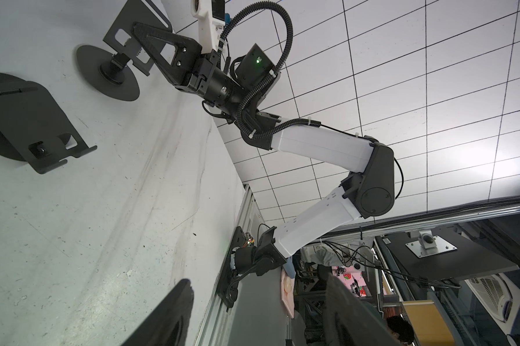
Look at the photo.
Say whether the dark disc near (93, 56) is left of the gripper. Yes or no?
Yes
How far forward of the tool tip is the dark disc near (93, 56), along the tool axis? Report lengths in mm. Leave out the unit.
276
